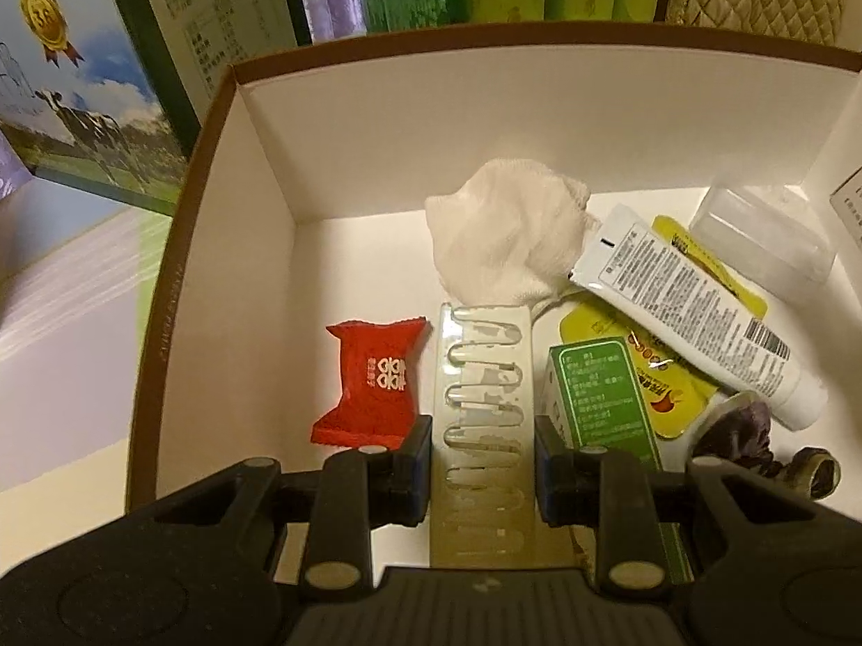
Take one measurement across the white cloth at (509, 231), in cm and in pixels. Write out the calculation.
Actual span ≈ 8.5 cm
Endpoints: (432, 245), (595, 217)
Apparent span = √((595 − 432)² + (245 − 217)²) = 165 px
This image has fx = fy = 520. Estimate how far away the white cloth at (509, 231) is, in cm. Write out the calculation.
Depth = focal length × actual span ÷ apparent span = 520 × 8.5 ÷ 165 = 26.8 cm
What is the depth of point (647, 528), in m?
0.07
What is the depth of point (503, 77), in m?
0.23
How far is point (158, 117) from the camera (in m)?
0.21
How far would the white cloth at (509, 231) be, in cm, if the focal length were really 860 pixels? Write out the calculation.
Depth = focal length × actual span ÷ apparent span = 860 × 8.5 ÷ 165 = 44.3 cm
